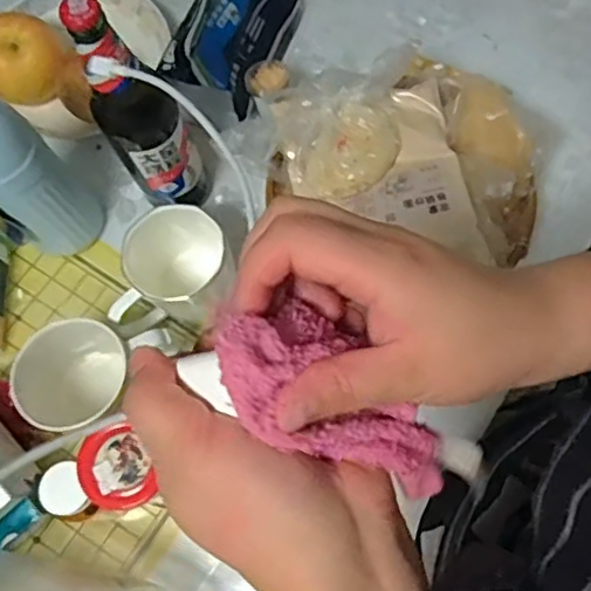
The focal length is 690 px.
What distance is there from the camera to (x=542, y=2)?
0.76m

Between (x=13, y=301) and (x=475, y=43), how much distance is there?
21.73 inches

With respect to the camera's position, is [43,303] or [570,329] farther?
[43,303]

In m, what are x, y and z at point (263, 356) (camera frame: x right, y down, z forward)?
(-0.010, 0.021, 0.248)

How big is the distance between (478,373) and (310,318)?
2.74 inches

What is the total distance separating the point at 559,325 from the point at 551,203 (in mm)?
473

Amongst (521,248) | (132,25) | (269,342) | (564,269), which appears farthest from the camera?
(132,25)

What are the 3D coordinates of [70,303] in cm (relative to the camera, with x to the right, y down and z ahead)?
(-21.6, 0.6, 70.6)

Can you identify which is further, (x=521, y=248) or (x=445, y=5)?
(x=445, y=5)

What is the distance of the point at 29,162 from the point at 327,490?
442 millimetres

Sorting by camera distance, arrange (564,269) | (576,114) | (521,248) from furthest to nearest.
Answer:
(576,114)
(521,248)
(564,269)

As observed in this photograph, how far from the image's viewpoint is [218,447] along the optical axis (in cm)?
24.8

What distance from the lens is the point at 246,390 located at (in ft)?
0.80

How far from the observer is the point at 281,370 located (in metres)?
0.24

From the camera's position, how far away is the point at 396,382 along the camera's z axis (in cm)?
25.4

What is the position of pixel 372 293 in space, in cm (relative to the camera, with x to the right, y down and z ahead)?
(2.9, -0.1, 24.9)

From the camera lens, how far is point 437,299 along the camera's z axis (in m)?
0.25

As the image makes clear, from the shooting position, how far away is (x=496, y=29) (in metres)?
0.74

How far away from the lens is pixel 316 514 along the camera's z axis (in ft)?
0.80

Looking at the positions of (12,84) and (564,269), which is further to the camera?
(12,84)

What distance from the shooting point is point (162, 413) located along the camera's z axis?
259 millimetres

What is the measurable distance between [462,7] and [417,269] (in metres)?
0.61

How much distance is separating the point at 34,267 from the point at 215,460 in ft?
1.73
